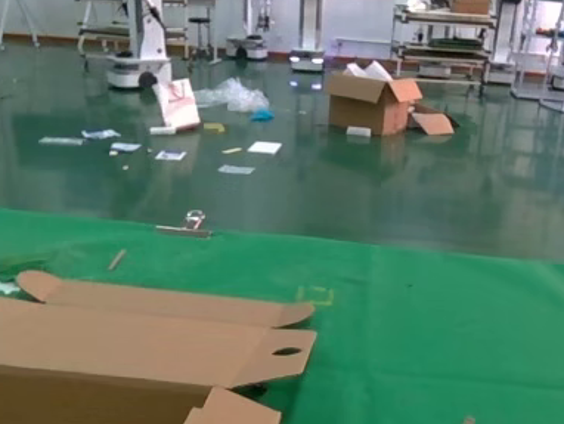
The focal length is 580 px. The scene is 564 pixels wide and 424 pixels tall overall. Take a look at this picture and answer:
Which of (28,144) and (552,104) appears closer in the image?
(28,144)

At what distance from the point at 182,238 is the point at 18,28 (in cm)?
633.7

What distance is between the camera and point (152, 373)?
0.42m

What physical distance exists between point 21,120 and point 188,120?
109.6 cm

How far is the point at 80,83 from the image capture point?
16.570ft

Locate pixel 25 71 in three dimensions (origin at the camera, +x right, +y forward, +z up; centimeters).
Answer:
(-221.5, 531.2, 121.5)

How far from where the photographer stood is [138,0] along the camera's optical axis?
15.058 ft

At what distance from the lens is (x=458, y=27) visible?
17.235ft

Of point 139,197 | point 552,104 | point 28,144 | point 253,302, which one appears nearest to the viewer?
point 253,302

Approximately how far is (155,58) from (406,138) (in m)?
2.16

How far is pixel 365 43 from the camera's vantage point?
578.7 cm

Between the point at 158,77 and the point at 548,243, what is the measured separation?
3404 millimetres

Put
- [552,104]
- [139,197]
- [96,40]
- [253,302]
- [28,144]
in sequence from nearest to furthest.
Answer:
[253,302] < [139,197] < [28,144] < [552,104] < [96,40]

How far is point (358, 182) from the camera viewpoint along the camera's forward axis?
322.6cm

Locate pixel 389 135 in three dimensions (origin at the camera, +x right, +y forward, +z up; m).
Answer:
(0.758, 4.063, 0.539)

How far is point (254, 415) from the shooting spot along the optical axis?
372mm

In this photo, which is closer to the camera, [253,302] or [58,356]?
[58,356]

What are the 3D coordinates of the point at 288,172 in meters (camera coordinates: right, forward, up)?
(0.044, 3.342, 0.225)

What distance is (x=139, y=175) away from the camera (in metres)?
3.21

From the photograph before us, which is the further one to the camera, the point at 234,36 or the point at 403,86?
the point at 234,36

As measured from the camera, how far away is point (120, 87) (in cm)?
492.9

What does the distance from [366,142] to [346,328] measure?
345.1cm
